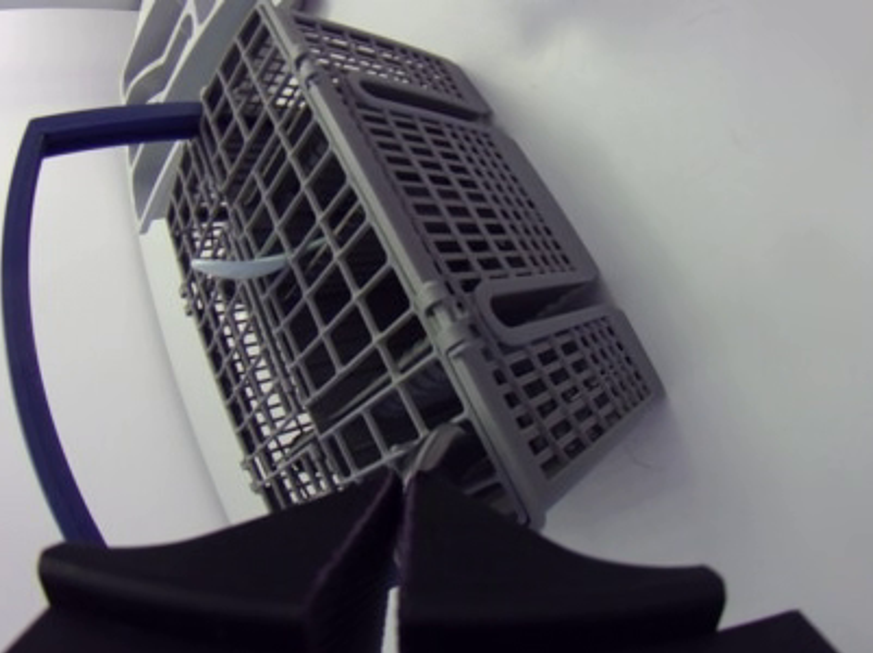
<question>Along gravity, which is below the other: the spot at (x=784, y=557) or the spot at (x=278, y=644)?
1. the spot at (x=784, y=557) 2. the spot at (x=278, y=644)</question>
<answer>1. the spot at (x=784, y=557)</answer>
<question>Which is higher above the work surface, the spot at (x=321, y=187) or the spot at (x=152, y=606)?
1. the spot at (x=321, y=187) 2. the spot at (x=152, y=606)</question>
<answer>2. the spot at (x=152, y=606)</answer>
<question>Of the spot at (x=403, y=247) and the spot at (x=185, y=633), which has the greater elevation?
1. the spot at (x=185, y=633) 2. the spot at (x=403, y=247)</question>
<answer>1. the spot at (x=185, y=633)</answer>
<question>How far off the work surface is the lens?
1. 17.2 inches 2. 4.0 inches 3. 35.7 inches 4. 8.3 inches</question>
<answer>4. 8.3 inches</answer>
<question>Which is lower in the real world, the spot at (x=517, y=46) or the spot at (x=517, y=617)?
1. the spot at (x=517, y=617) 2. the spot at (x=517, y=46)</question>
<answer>2. the spot at (x=517, y=46)</answer>
